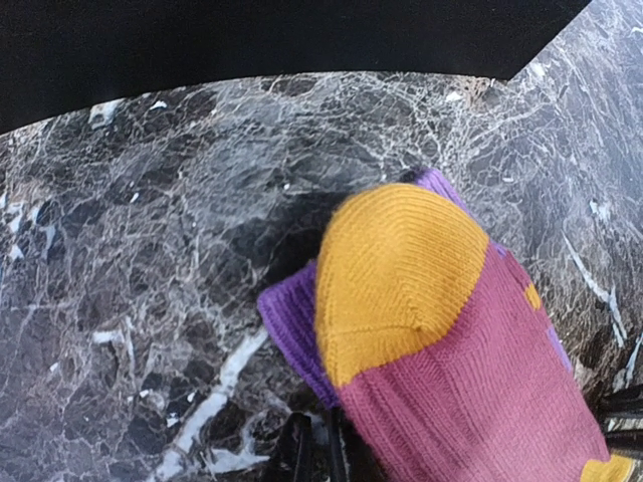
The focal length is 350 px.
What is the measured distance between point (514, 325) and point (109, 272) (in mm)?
134

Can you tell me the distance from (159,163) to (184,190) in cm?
1.4

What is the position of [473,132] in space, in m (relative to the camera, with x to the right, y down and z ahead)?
(0.064, -0.044, 0.124)

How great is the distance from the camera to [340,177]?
0.112 m

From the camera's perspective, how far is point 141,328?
9.5cm

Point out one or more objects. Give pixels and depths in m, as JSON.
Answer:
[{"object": "sock", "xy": [441, 350], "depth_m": 0.090}]

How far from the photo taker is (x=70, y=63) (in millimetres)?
81

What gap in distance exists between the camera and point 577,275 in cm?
11.9

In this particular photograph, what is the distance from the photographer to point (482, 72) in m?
0.127

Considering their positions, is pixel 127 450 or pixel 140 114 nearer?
pixel 127 450

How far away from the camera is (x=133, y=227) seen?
10.0cm

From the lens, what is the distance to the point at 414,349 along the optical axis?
0.091 m

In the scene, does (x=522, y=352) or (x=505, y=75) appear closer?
(x=522, y=352)

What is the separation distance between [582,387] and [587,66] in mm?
188

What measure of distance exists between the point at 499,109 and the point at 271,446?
0.157 meters

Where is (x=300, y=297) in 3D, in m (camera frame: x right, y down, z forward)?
(-0.004, 0.016, 0.098)

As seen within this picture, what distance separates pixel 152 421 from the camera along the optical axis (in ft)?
0.295

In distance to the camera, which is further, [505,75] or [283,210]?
[505,75]
